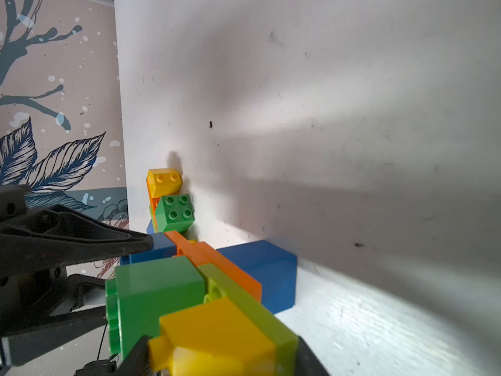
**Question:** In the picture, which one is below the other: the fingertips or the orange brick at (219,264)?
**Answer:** The fingertips

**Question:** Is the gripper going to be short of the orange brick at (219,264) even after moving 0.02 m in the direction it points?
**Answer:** Yes

